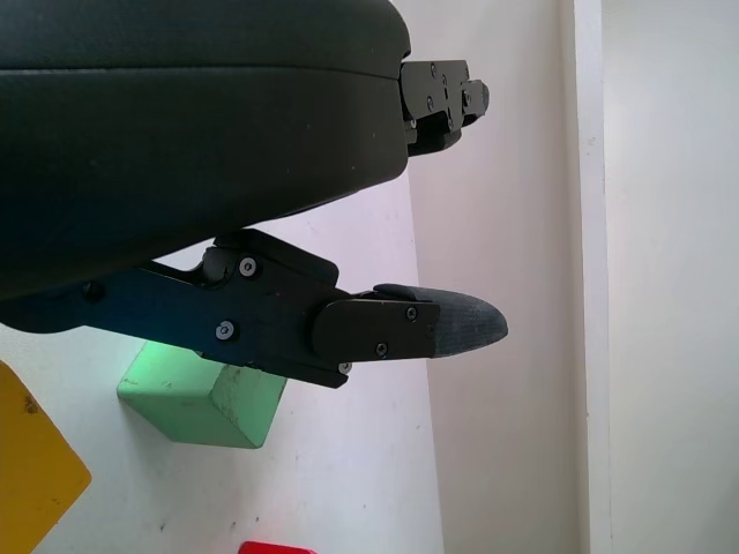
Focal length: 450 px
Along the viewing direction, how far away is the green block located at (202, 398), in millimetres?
157 millimetres

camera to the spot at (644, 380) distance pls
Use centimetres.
60.4 centimetres

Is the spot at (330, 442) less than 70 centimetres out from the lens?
Yep

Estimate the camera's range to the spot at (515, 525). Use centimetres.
63.0 centimetres

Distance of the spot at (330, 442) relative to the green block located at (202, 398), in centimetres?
22.4 centimetres

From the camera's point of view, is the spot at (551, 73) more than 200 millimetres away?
Yep

